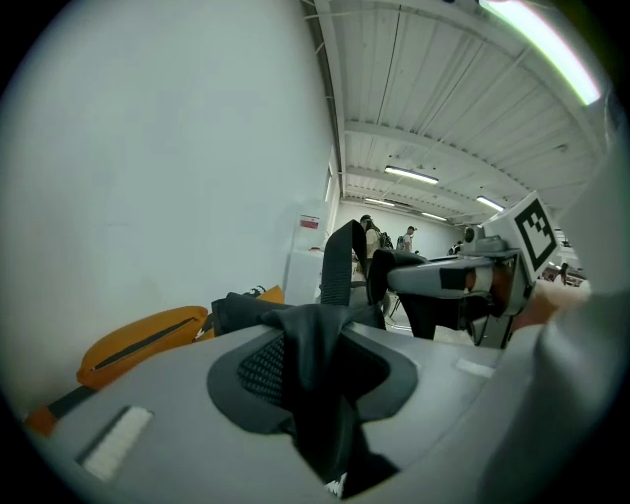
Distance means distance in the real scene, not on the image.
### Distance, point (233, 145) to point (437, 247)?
6.56 metres

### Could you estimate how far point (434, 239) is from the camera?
4.77 metres

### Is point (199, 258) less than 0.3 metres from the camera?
no

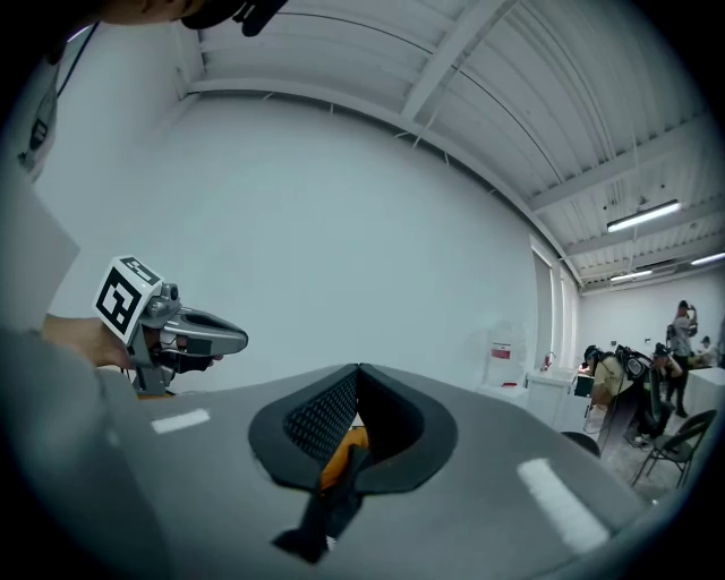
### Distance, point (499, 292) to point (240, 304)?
1.87 metres

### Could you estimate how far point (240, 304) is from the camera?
0.70 metres

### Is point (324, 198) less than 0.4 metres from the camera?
no

